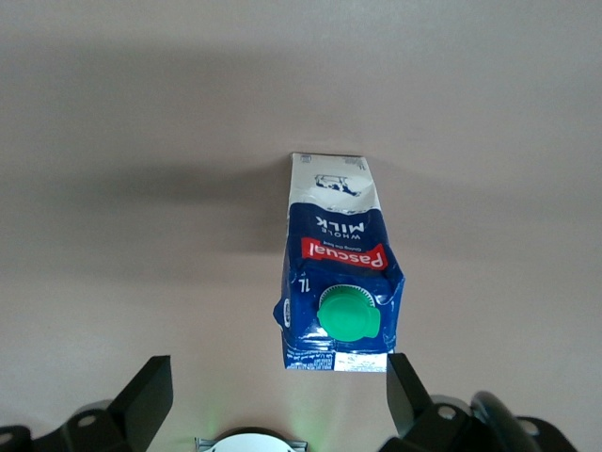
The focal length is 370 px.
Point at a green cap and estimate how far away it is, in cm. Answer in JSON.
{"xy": [348, 314], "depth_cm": 19.9}
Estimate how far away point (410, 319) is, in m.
0.477
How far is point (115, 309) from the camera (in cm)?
45.6
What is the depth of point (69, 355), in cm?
49.4
